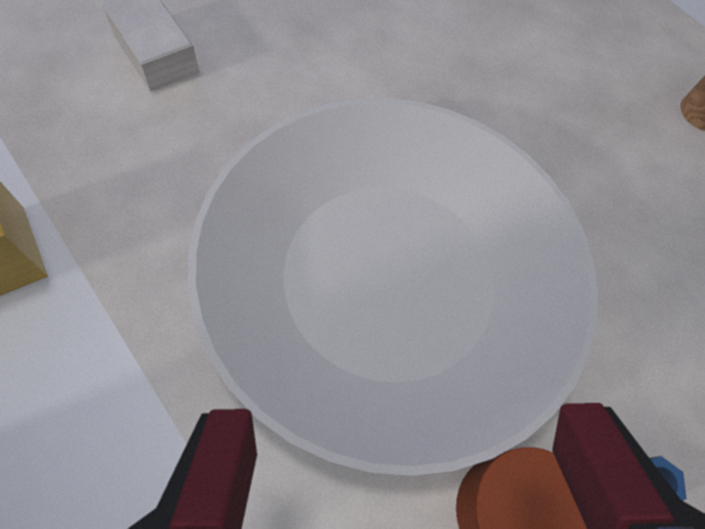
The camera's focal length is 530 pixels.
Input: Estimate the distance between the camera and the block at column 152, row 40.
Output: around 25.1 cm
Input: How far is the cylinder at column 517, row 494 from me, looking through this camera?
Output: around 17.2 cm
Input: between the spot at column 548, row 233 and the spot at column 12, row 467 which is further from camera
Output: the spot at column 548, row 233
